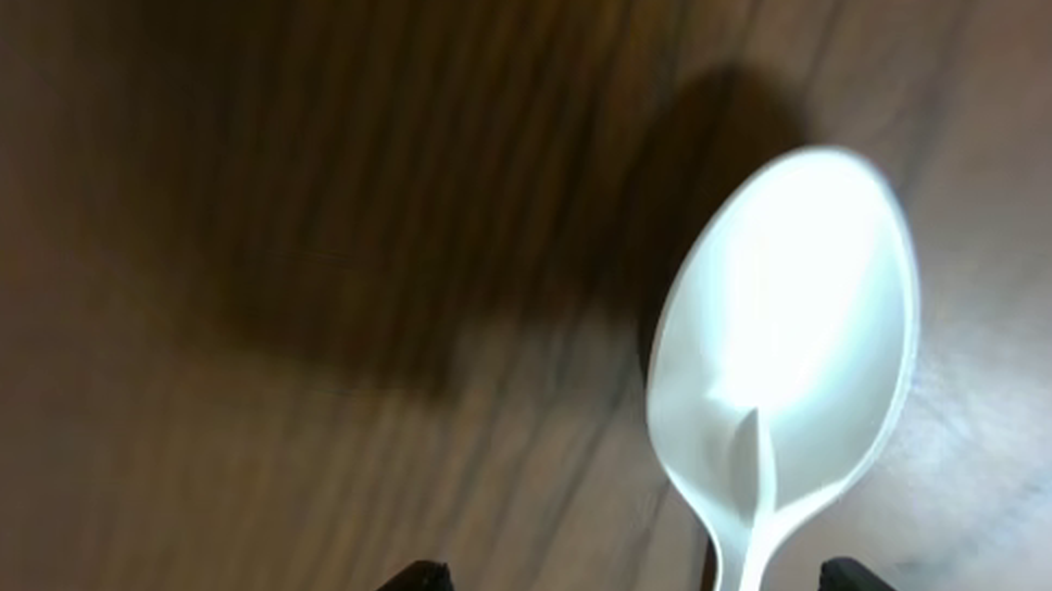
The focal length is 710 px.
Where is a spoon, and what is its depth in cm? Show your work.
Location: (783, 359)
Opposite edges: (648, 395), (844, 490)
Apparent size = √((844 − 648)² + (490 − 395)²) = 218 px
True size ≈ 3.5 cm
Depth = focal length × true size / apparent size = 710 × 3.5 / 218 = 11.4 cm
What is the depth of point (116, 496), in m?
0.13
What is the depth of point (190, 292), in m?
0.11
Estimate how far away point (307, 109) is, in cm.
9.9
